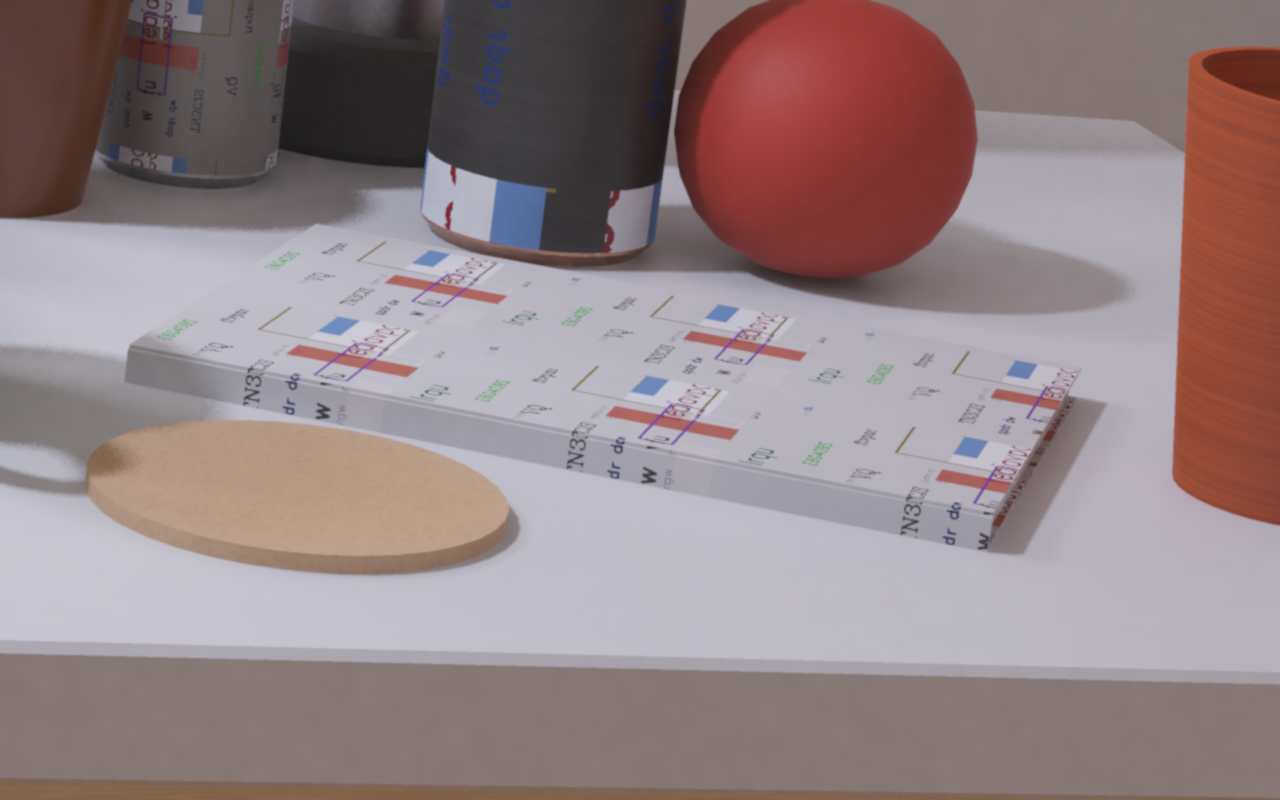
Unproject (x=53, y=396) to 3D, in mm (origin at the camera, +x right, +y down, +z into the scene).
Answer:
(-136, -1, 974)

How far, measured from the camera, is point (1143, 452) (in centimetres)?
104.7

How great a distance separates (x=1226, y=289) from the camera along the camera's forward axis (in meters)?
0.991

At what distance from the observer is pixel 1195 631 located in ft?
3.006

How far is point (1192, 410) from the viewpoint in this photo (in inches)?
39.78

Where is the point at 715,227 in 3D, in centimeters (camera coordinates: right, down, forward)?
(2.1, -4.8, 116.3)

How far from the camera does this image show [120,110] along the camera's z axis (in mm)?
1177

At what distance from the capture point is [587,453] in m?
0.969

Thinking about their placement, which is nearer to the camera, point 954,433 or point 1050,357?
point 954,433

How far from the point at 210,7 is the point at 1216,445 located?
32.4cm

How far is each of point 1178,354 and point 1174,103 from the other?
4005 millimetres

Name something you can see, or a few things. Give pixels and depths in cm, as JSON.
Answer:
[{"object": "coaster", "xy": [296, 496], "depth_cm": 91.3}]

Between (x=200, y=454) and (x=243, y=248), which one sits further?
(x=243, y=248)

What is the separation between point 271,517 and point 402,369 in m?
0.110

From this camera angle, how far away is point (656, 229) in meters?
1.206

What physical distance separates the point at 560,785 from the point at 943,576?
118 mm

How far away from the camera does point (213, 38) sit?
116.6cm

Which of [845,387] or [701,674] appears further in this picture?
[845,387]
